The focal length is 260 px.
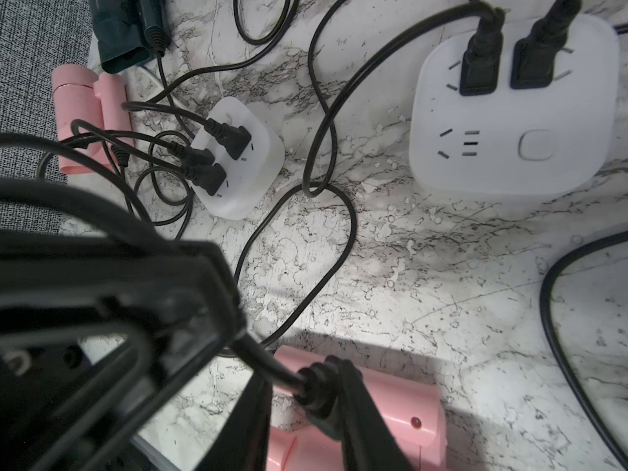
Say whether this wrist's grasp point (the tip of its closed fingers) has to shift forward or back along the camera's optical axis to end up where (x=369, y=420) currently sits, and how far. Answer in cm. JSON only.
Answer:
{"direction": "back", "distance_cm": 2.8}

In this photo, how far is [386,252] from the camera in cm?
21.3

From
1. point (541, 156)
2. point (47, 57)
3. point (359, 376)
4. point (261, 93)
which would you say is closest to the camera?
point (359, 376)

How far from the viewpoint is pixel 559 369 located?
0.534ft

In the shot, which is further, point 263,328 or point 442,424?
point 263,328

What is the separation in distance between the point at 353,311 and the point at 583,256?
148 millimetres

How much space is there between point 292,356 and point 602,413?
18.7 centimetres

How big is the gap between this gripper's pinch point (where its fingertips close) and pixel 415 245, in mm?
139

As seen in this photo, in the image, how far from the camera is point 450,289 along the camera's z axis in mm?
191

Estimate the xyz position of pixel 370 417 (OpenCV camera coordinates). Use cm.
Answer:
(1.4, 4.3, 6.9)

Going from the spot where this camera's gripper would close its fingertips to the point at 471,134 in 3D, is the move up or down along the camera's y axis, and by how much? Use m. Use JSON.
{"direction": "up", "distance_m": 0.107}

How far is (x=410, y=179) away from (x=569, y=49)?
105mm

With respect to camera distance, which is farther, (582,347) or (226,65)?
(226,65)

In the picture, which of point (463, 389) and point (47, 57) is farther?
point (47, 57)

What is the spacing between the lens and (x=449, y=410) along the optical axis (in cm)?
18.6

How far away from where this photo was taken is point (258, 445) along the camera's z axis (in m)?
0.074

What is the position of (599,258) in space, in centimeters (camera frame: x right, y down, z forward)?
(16.7, 1.2, 15.9)

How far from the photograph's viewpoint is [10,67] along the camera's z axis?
44.8cm

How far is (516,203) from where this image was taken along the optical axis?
0.583ft

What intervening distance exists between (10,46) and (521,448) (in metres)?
0.850

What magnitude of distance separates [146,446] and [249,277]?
247 mm

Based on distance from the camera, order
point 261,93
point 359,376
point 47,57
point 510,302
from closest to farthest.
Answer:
point 359,376 → point 510,302 → point 261,93 → point 47,57

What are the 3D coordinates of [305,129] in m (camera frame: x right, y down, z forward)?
(-0.009, -0.097, 0.255)

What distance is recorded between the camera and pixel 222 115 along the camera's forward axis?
26.3 cm

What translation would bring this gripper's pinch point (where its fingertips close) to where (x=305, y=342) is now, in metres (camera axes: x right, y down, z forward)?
(-0.006, 0.040, 0.141)

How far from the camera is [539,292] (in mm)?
169

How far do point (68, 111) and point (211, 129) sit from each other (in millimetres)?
320
